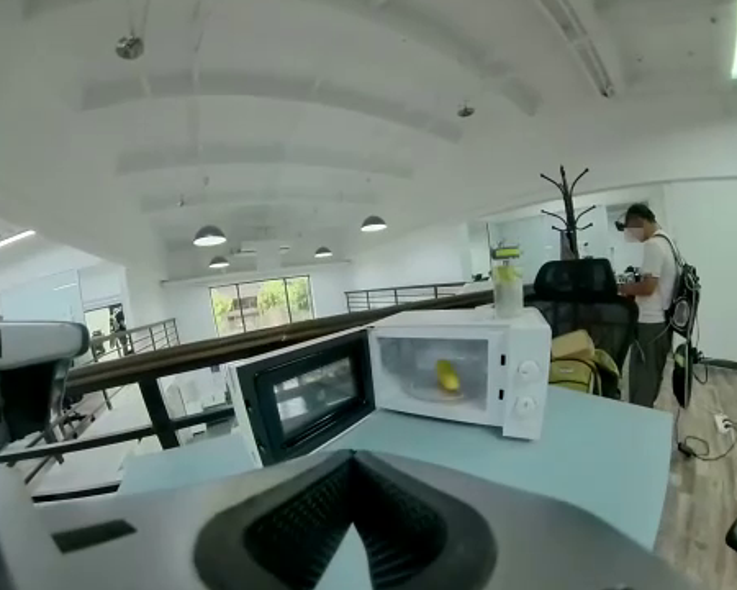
If I drew a straight line from the surface at column 425, row 112 to the surface at column 420, row 217, how long would it be? Use meters.
=> 2.29 m.
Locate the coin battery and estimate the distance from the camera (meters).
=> Not in frame.
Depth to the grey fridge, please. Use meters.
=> Not found.
Does this frame include the corn? (yes/no)
=> Yes.
